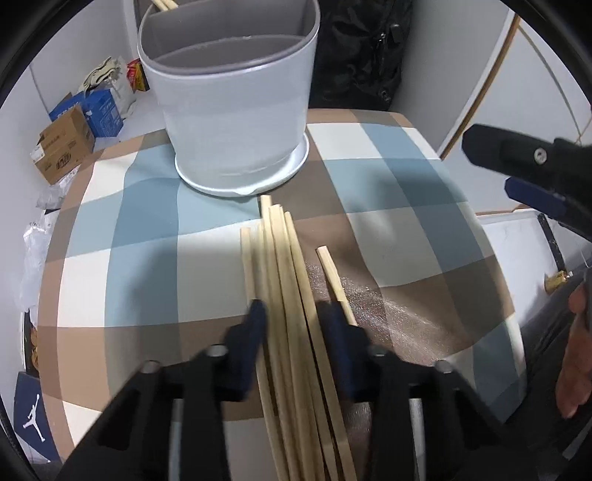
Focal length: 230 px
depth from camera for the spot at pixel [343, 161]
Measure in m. Roughly 0.195m from the viewpoint.
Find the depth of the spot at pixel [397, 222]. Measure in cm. Its depth is about 16.9cm.
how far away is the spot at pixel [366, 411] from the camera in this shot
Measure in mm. Its depth is about 108mm.
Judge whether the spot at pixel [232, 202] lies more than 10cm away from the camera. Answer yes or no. yes
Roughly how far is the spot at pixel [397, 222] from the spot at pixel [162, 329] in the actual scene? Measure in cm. Roughly 18.6cm in a straight line.
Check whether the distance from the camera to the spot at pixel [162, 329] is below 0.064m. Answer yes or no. no
